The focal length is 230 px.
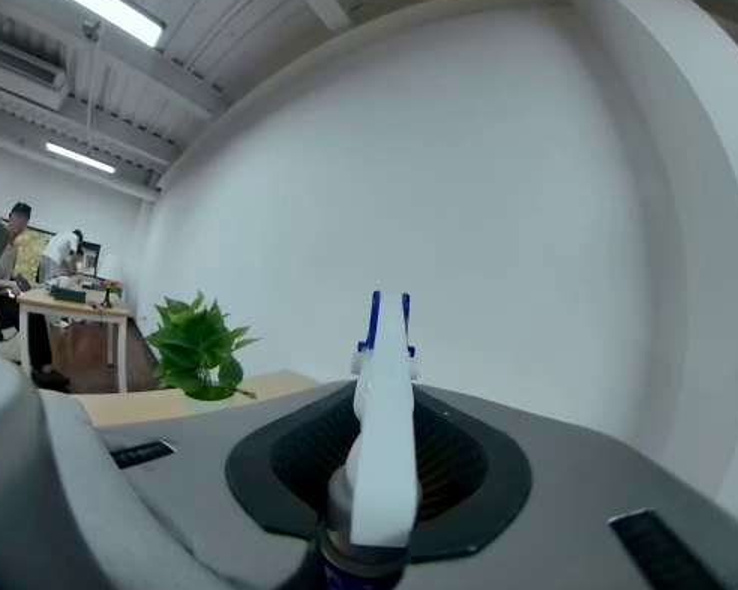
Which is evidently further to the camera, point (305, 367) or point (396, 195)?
point (305, 367)

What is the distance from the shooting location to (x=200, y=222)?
170.6 cm

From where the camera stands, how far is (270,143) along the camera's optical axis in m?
1.24

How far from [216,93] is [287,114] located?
1505 millimetres

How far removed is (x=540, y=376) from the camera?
0.53 metres

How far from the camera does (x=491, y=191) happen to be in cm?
61.1

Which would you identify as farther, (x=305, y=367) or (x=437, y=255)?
(x=305, y=367)

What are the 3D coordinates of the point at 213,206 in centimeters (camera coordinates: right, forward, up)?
(-128.2, 158.0, 68.3)

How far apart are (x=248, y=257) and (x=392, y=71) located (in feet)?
4.21

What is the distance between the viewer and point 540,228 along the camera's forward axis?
21.11 inches

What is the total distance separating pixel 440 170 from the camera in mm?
697

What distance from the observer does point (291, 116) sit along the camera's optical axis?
1152 millimetres

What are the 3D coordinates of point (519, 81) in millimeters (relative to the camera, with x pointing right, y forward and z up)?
(569, 527, 800)

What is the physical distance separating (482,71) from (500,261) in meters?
0.82

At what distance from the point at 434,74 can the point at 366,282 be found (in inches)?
38.26

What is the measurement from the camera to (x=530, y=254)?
554 mm

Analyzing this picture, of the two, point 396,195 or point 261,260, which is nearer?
point 396,195

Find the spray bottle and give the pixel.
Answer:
[381,440]
